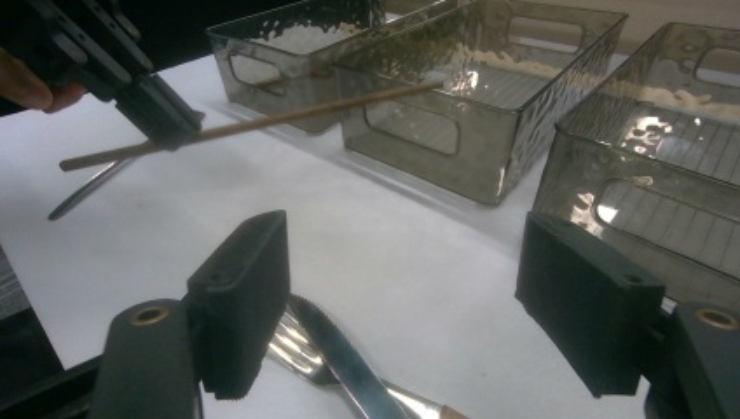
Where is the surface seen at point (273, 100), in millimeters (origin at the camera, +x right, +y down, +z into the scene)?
(-94, -107, 372)

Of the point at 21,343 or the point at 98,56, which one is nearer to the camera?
the point at 98,56

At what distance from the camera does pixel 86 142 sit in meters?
0.371

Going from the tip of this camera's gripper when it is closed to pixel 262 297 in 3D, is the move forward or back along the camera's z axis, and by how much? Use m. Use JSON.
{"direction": "back", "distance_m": 0.038}

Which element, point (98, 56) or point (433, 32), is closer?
point (98, 56)

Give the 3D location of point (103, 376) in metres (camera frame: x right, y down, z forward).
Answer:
(-0.034, 0.022, 0.049)

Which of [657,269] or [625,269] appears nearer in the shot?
[625,269]

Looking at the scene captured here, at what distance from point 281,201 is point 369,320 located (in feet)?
0.409

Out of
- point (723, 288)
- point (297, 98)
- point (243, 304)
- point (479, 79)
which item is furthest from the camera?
point (479, 79)

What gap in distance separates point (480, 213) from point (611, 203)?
0.093 m

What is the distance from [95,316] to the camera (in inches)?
8.63

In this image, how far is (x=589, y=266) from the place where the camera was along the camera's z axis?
2.96 inches

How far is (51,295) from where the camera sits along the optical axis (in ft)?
0.762

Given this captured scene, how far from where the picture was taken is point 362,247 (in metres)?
0.251

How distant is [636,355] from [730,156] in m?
0.351

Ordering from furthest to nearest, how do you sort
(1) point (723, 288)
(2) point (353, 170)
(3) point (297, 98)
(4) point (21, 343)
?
(3) point (297, 98)
(2) point (353, 170)
(4) point (21, 343)
(1) point (723, 288)

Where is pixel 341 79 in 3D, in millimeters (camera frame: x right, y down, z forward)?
(-22, -101, 296)

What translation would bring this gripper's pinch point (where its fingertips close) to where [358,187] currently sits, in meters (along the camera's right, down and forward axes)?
(-0.017, -0.024, 0.187)

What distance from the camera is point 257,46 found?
0.340 metres

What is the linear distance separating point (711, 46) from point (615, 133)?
4.37 inches

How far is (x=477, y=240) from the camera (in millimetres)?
250

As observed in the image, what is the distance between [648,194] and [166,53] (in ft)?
2.208

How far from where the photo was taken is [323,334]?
19.0 cm

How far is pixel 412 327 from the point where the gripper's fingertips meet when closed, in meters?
0.110

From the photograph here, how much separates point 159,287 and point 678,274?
29.1 centimetres

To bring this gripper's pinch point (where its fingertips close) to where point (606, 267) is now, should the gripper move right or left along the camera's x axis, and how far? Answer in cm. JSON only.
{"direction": "right", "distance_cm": 3.7}

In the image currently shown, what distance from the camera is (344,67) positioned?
0.288 meters
